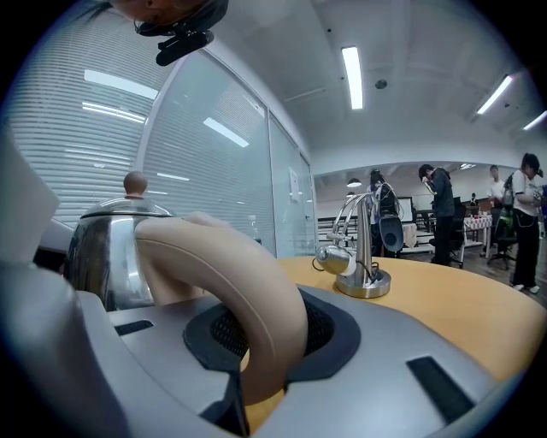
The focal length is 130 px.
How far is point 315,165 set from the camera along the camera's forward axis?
309.2 cm

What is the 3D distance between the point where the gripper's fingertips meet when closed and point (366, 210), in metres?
0.282

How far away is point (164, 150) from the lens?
0.459 m

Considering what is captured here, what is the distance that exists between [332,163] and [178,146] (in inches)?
127.00

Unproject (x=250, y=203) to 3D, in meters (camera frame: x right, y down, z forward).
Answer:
(-0.185, -0.125, 1.012)

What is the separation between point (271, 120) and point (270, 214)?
47.28 inches

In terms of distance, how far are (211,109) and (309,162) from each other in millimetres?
2643

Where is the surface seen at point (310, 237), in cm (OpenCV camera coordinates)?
(75.5, 38.3, 260.0)

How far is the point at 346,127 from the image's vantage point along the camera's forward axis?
104.37 inches

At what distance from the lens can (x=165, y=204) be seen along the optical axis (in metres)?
0.480

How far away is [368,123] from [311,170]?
1.976m

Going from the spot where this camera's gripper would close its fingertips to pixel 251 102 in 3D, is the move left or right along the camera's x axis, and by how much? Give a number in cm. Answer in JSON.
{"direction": "left", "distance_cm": 22.3}

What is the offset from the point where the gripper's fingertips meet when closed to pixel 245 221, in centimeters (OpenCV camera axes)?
(-20.5, -3.0, 84.1)

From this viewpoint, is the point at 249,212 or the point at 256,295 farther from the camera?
the point at 249,212

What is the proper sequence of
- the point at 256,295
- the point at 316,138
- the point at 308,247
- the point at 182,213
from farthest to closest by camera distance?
the point at 316,138 → the point at 308,247 → the point at 182,213 → the point at 256,295

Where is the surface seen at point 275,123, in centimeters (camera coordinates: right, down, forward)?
(2.0, -126.9, 149.5)

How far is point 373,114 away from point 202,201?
4116 millimetres

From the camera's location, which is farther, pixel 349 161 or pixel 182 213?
pixel 349 161

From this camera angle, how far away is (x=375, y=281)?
236mm

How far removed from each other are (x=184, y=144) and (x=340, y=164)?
3215mm

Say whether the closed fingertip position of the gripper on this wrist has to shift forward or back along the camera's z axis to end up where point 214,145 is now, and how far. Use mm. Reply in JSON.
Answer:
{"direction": "forward", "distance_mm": 611}

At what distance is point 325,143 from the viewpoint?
2964 millimetres

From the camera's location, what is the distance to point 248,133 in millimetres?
1003

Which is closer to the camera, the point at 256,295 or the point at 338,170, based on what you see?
the point at 256,295

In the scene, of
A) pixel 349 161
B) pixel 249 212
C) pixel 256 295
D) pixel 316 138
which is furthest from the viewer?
pixel 316 138

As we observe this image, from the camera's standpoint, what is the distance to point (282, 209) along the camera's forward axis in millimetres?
1492

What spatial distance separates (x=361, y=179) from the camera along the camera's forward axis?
14.147 ft
